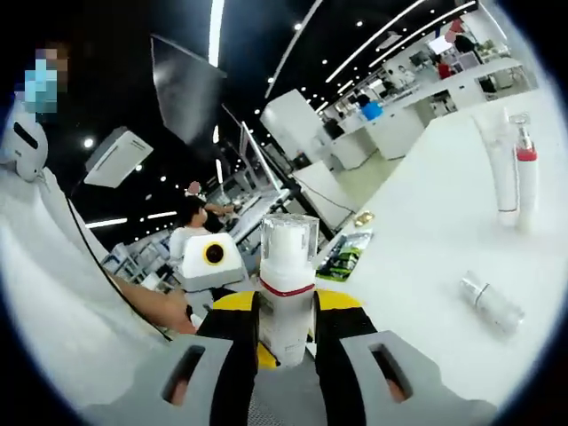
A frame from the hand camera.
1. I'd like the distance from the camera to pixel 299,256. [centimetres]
9.8 cm
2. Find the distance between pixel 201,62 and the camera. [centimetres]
32.4 cm
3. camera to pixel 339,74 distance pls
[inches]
182.0 in
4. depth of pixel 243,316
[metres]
0.076 m
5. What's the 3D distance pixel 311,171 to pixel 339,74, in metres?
4.858 m
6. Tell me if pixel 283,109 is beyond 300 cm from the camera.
yes
